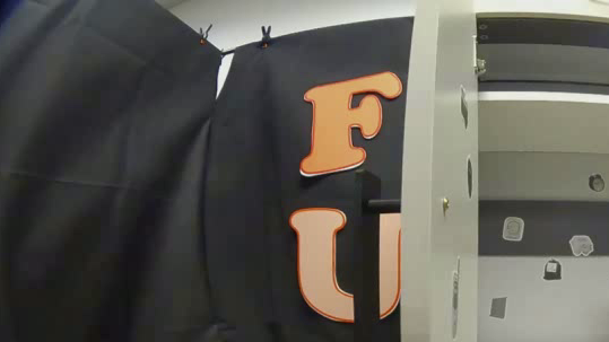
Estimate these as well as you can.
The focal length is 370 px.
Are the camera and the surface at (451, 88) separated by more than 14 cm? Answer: Yes
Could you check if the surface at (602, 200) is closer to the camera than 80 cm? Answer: Yes
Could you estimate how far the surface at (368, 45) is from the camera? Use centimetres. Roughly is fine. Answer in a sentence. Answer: The camera is 103 cm from the surface at (368, 45).
